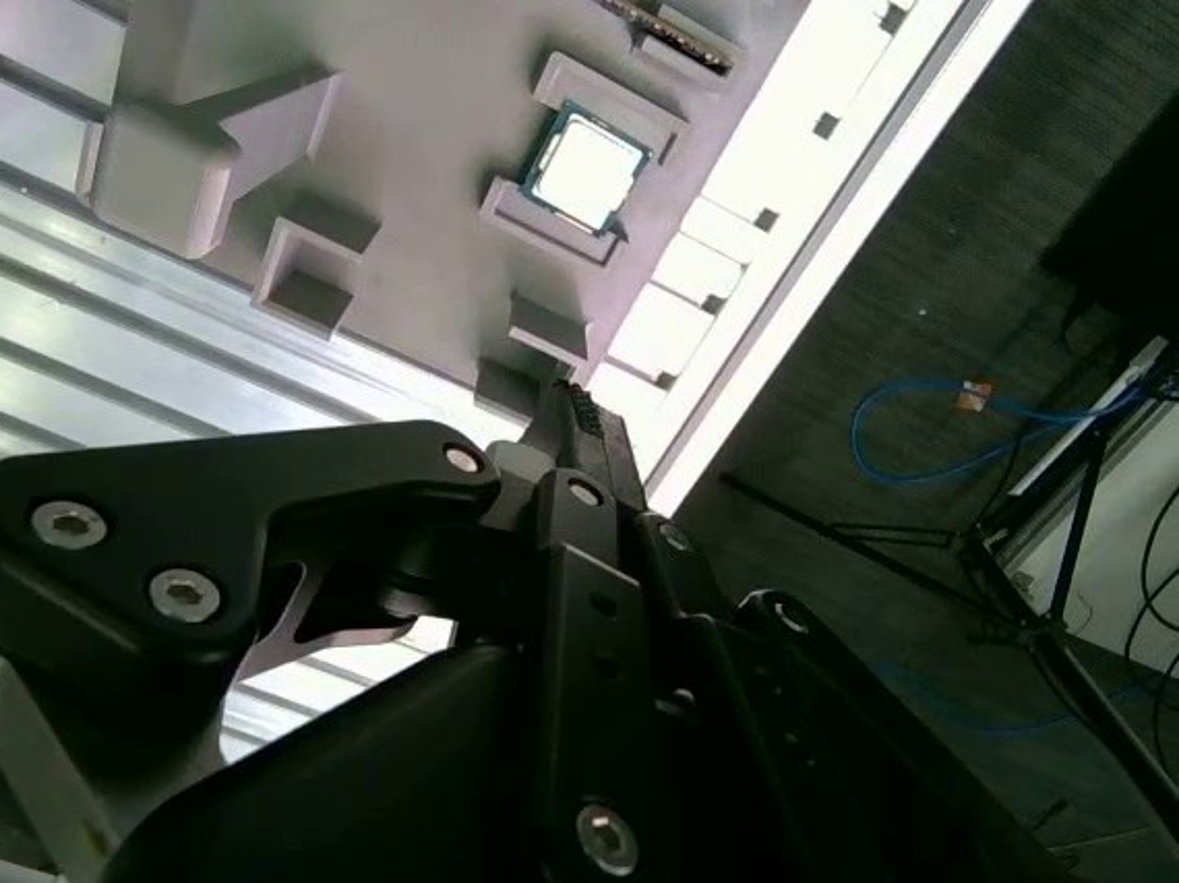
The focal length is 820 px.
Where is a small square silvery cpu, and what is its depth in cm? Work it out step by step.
Location: (588, 166)
Endpoints: (561, 213), (609, 126)
Span in pixels = √((609 − 561)² + (213 − 126)²) = 99 px
Real span ≈ 3.5 cm
Distance from the camera = focal length × real span / span in pixels = 820 × 3.5 / 99 = 29.0 cm
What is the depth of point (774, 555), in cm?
144.2
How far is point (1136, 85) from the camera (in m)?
1.046
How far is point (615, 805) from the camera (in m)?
0.070
